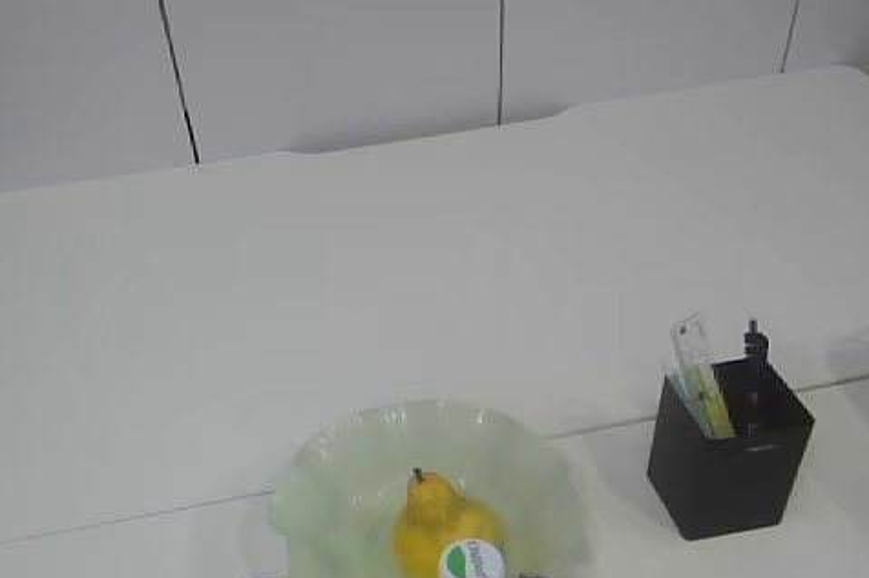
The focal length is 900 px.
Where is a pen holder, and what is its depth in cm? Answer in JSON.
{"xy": [720, 487], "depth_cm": 61.4}
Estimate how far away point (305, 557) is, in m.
0.615
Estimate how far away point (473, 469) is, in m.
0.692
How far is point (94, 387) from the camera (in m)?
0.836
